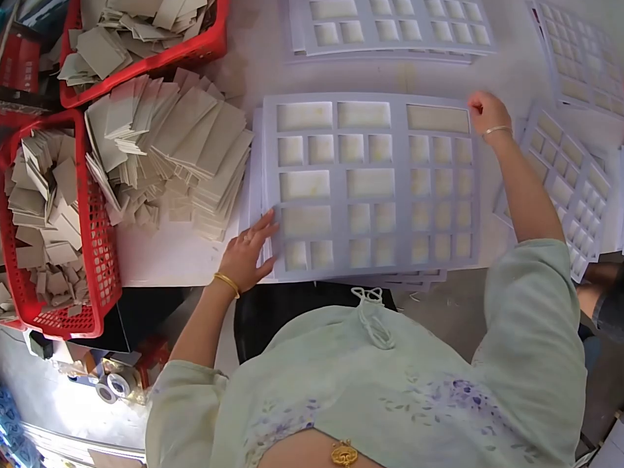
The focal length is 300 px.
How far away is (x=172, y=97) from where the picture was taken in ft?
1.490

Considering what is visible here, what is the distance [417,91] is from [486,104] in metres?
0.184

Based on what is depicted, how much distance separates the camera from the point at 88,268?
462 mm

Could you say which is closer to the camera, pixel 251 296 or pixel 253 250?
pixel 253 250

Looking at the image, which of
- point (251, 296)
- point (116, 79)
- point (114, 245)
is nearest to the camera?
point (116, 79)

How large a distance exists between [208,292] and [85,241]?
0.942 ft

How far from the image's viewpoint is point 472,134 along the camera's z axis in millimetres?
536

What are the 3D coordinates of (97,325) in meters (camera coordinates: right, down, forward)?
(-0.436, 0.178, 0.476)

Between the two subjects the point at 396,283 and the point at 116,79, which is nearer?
the point at 116,79

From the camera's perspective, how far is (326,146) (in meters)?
0.537

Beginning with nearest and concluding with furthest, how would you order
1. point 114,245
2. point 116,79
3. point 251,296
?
1. point 116,79
2. point 114,245
3. point 251,296

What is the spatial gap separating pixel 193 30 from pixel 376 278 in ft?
2.076

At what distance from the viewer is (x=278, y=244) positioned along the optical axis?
0.567 meters

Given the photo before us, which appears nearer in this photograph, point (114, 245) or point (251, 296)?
point (114, 245)

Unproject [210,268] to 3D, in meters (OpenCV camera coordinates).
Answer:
(-0.226, 0.076, 0.641)

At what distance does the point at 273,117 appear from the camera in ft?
1.759

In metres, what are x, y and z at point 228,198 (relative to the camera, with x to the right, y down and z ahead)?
(-0.163, -0.070, 0.576)

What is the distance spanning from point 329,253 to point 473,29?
1.934 ft

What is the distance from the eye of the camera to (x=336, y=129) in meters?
0.533

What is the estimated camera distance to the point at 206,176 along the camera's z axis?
0.535 metres

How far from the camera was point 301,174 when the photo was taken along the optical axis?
1.802ft

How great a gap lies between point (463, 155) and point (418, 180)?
0.393 feet

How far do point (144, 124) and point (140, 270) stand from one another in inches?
14.65
